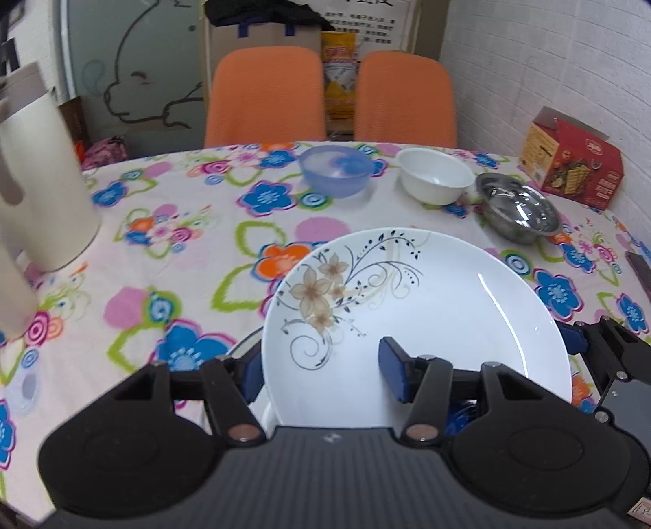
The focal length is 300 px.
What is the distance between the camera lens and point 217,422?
6.4cm

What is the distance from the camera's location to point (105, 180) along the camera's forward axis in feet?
1.338

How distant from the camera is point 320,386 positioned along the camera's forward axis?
0.146m

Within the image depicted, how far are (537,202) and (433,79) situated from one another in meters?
0.720

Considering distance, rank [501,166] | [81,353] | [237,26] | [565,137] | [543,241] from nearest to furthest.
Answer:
[81,353] → [543,241] → [565,137] → [501,166] → [237,26]

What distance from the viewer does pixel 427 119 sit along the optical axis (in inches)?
35.63

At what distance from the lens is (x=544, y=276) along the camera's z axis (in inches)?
12.73

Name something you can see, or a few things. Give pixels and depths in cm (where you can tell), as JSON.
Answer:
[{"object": "flowered tablecloth", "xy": [183, 243], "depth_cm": 31.3}, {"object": "red box", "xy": [570, 162], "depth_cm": 43.3}, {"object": "blue bowl", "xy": [335, 171]}, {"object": "steel bowl", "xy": [517, 207], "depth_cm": 38.9}, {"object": "white bowl", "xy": [435, 174], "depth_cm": 43.3}, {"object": "cream thermos jug", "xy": [44, 179]}]

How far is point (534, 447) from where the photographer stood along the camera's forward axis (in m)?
0.047

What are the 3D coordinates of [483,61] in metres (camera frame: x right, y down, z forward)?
(0.558, -0.796, 0.846)

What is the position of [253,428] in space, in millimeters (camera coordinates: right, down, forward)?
(-19, 37, 62)

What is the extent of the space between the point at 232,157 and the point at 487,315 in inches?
17.59

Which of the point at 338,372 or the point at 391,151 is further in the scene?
the point at 391,151

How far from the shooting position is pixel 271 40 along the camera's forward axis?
869 millimetres

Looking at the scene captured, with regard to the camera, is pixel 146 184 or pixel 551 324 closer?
pixel 551 324

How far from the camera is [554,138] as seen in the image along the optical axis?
1.413 ft

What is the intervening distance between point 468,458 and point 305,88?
0.929m

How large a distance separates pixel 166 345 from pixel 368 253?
18.7 centimetres
